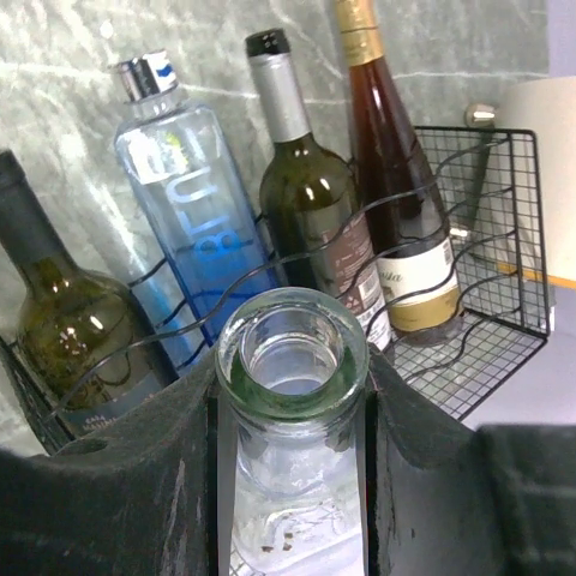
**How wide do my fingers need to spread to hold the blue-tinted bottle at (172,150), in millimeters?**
61 millimeters

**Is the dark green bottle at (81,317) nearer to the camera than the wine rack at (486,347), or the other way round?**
The dark green bottle

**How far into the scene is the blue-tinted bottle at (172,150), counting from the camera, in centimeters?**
29.8 centimeters

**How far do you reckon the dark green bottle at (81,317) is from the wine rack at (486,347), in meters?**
0.385 meters

